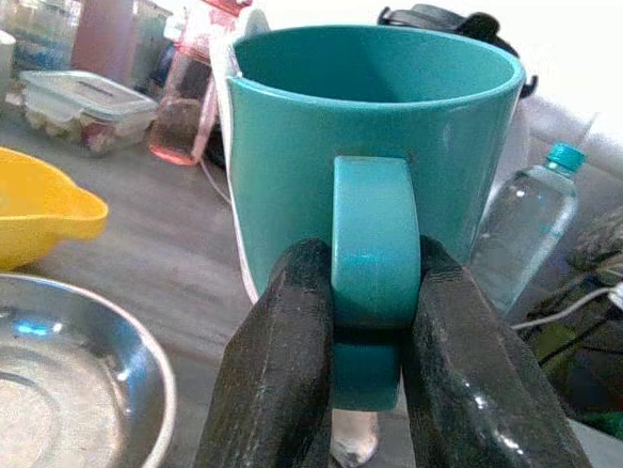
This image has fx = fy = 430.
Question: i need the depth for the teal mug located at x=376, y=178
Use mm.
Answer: Estimated at 83 mm.

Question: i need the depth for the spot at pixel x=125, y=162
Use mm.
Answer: Estimated at 525 mm.

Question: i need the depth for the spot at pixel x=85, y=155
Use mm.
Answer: Estimated at 494 mm.

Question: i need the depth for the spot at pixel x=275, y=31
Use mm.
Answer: Estimated at 143 mm.

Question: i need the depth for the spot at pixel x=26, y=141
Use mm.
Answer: Estimated at 465 mm.

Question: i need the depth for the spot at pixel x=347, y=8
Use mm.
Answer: Estimated at 681 mm.

